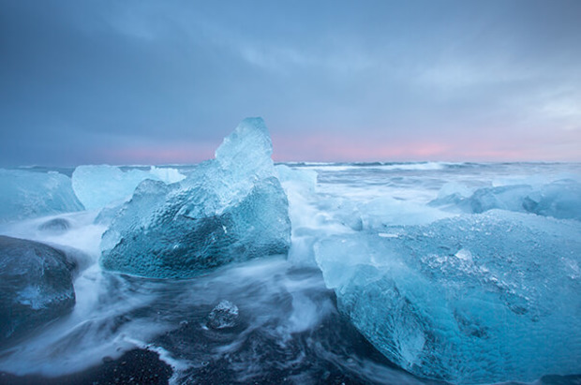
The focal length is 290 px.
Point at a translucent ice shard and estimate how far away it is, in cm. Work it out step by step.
Location: (204, 214)
Endpoints: (103, 266), (275, 178)
Span in the image = √((275 - 103)² + (266 - 178)²) = 193 px
True span ≈ 107.0 cm
Distance = focal length · true span / span in the image = 290 · 107.0 / 193 = 160.8 cm
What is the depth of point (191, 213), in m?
1.520
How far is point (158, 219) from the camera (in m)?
1.504
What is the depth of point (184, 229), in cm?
149.8
